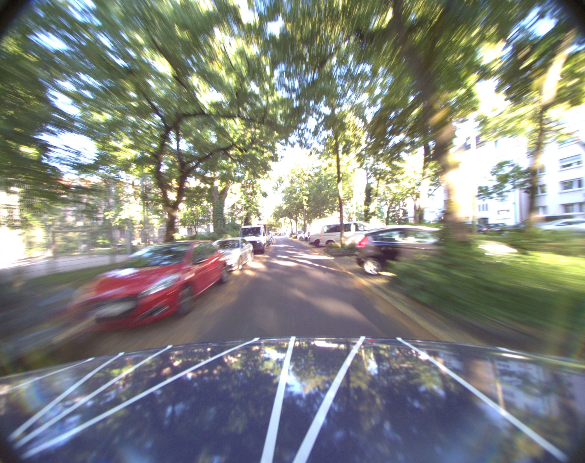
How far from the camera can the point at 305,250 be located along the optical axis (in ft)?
55.7

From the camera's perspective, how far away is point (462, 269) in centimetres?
340

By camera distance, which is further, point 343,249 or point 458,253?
point 343,249

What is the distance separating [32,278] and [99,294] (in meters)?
8.52

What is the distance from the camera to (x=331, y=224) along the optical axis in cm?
1535

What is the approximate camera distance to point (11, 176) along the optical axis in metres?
4.82

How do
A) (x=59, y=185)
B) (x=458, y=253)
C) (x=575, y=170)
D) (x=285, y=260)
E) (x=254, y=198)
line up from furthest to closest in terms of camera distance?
(x=254, y=198) > (x=575, y=170) > (x=285, y=260) > (x=59, y=185) > (x=458, y=253)

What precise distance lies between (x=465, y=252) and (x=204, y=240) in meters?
20.0

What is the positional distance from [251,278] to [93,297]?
4.61 meters

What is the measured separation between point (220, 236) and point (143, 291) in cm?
1951

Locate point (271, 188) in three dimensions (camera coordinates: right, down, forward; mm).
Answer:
(-3534, -7378, 33425)

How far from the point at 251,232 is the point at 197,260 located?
43.1 ft

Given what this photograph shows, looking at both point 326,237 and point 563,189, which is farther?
point 563,189

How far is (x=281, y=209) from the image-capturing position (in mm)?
43847

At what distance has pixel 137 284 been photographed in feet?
12.1

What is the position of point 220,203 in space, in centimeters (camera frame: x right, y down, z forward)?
(-838, -348, 2350)

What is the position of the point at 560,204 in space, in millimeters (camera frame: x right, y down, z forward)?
(32838, -3576, 25260)

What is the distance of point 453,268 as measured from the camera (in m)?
3.46

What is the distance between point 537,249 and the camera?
6330 millimetres

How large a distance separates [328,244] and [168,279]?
1231cm

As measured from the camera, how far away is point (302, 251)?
1668 centimetres

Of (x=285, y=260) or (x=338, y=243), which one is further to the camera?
(x=338, y=243)

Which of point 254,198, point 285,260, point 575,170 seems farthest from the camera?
point 254,198
